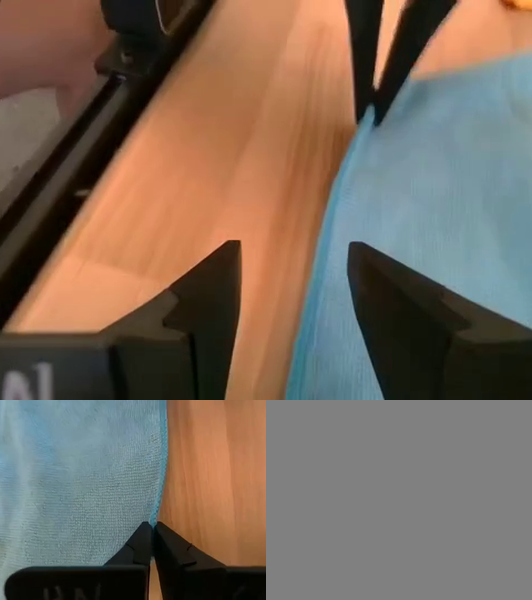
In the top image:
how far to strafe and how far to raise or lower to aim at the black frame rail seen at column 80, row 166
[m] left 0.084 m, up 0.018 m
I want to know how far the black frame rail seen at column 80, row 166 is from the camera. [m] about 0.142 m
